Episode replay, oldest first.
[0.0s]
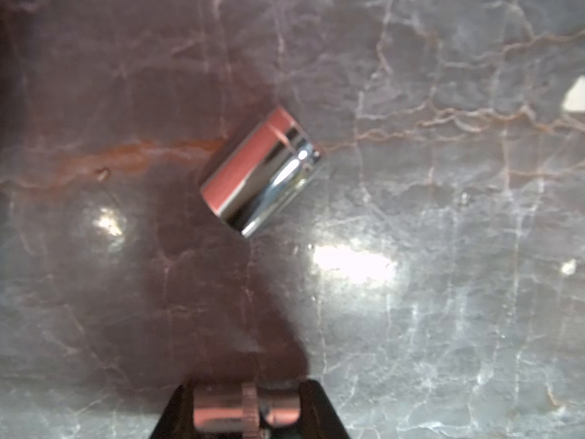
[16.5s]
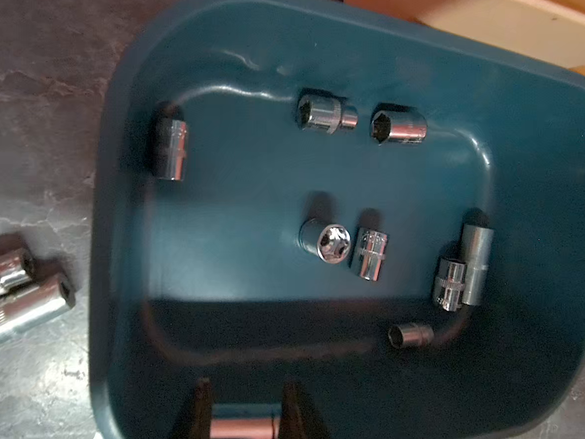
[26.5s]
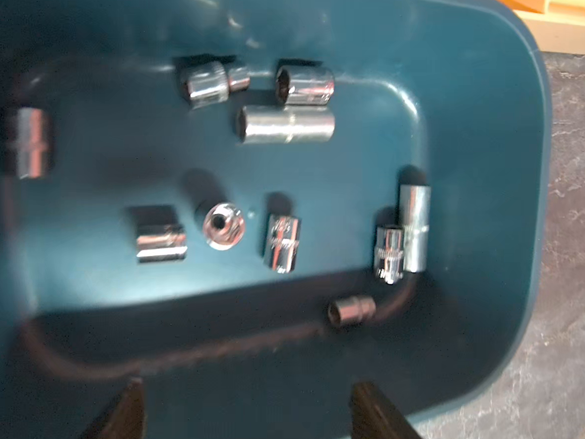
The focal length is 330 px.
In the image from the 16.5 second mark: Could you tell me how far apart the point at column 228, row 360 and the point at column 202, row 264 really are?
5.2 centimeters
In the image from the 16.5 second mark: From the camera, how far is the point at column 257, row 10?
10.5 centimeters
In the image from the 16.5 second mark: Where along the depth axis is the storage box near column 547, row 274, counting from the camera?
22.4 centimeters
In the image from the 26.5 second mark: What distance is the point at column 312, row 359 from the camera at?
18.5 centimeters
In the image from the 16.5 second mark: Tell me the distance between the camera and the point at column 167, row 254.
16.1 centimeters
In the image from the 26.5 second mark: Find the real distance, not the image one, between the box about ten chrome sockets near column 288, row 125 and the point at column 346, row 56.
4.5 centimeters
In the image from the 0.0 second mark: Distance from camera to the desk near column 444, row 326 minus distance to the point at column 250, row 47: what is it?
3.8 centimeters
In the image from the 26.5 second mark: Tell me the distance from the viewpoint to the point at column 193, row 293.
16.9 centimeters
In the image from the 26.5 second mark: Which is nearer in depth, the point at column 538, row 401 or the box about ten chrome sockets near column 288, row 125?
The box about ten chrome sockets near column 288, row 125
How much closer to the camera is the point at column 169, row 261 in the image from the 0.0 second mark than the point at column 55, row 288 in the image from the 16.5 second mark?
5.4 centimeters
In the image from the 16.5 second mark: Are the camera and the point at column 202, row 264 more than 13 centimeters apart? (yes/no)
Yes
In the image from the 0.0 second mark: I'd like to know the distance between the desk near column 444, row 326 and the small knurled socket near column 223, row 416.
6.5 centimeters
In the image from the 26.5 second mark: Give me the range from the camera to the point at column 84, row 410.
13.6 centimeters
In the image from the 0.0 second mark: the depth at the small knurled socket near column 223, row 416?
8.6 centimeters
